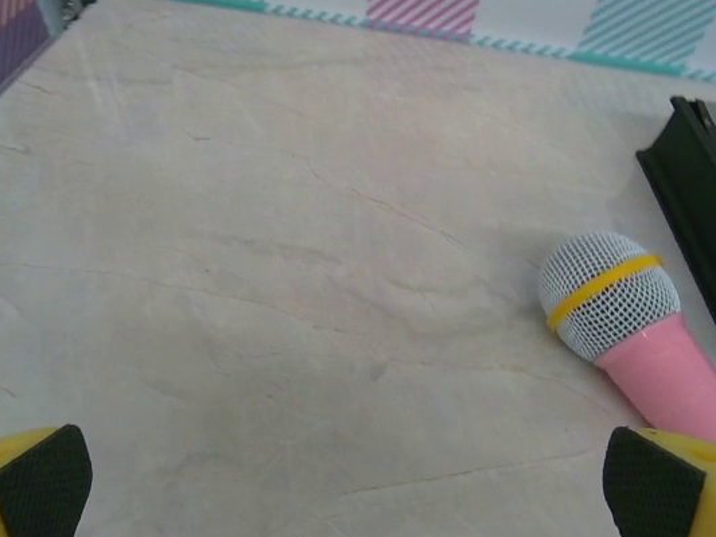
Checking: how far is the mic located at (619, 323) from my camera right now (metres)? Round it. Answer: 0.21 metres
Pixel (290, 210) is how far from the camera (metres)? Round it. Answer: 0.28 metres
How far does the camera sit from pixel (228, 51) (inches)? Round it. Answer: 14 inches
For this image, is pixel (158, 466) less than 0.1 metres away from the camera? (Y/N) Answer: N
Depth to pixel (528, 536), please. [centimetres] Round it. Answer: 19 centimetres
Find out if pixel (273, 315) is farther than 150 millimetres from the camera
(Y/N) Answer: Y
